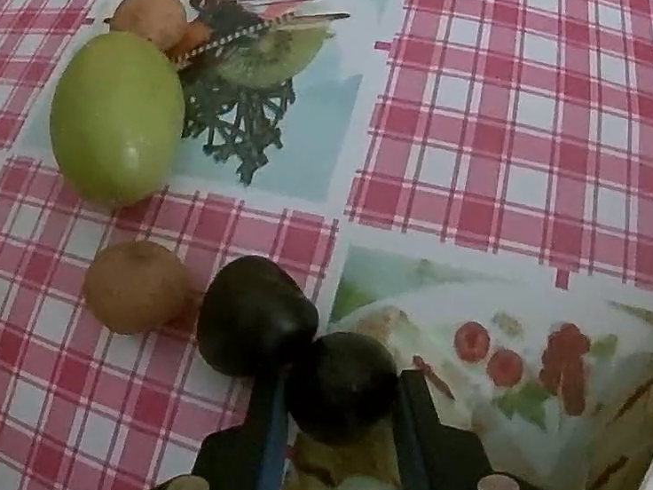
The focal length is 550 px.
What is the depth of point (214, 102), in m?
0.166
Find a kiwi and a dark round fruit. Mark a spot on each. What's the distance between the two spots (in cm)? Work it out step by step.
Kiwi: pixel (137, 288), depth ≈ 12.5 cm
Dark round fruit: pixel (342, 388), depth ≈ 11.1 cm
Difference across the image ≈ 5.3 cm
Depth difference = 12.5 - 11.1 = 1.4 cm
Straight-line distance = √(difference across the image² + depth difference²) = √(5.3² + 1.4²) = 5.5 cm
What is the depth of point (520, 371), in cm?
12.9
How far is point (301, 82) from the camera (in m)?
0.165
